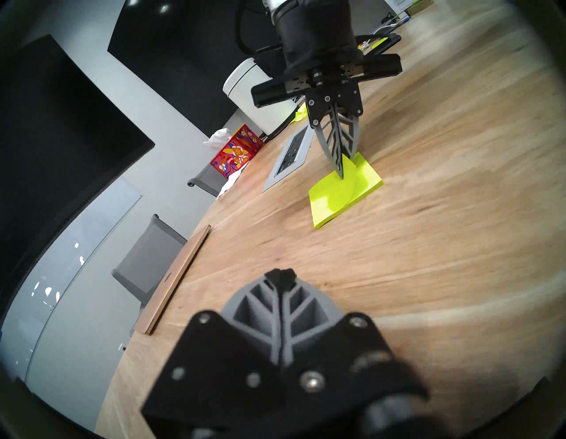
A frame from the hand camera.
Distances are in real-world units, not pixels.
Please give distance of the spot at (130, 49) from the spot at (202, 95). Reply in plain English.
The distance is about 55.2 centimetres.

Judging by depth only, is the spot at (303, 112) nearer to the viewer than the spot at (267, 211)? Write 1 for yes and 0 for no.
0

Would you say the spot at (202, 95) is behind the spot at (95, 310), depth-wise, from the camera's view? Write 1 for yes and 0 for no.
0

